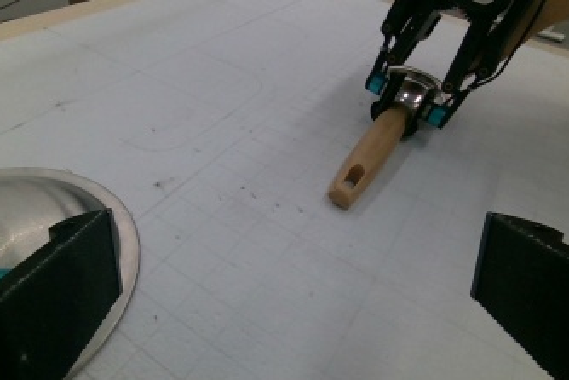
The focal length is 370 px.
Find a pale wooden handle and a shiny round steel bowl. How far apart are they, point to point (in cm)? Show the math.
Pale wooden handle: at (370, 154), depth ≈ 25.0 cm
Shiny round steel bowl: at (16, 200), depth ≈ 20.7 cm
Difference in the image plane ≈ 21.5 cm
Depth difference = 25.0 - 20.7 = 4.3 cm
Distance = √(difference in the image plane² + depth difference²) = √(21.5² + 4.3²) = 21.9 cm
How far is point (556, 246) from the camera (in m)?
0.070
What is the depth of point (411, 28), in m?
0.265
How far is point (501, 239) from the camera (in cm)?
8.2
